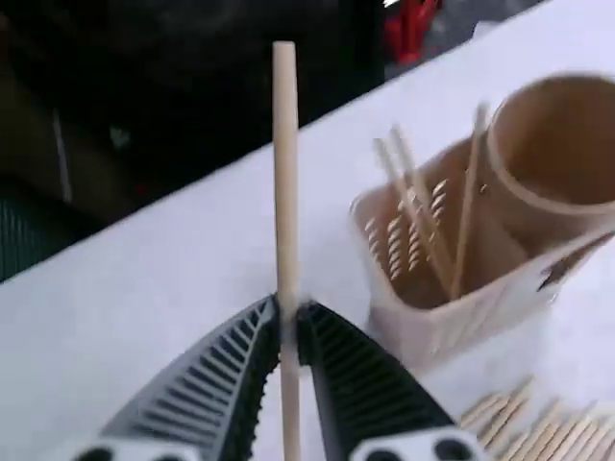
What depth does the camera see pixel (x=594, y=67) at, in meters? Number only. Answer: 0.401
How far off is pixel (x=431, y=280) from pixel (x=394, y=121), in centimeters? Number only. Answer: 16.6
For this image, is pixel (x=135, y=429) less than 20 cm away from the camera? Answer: yes
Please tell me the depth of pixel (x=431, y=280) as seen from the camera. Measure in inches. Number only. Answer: 14.0
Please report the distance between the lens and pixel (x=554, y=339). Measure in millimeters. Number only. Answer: 324
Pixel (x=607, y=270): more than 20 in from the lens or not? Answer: no
